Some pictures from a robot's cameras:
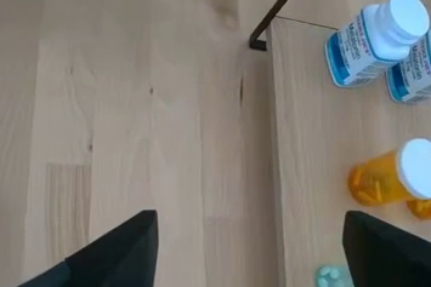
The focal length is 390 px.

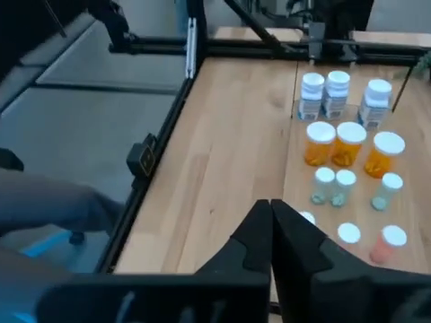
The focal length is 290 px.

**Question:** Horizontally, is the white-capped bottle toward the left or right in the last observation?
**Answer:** right

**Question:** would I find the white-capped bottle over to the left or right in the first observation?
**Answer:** right

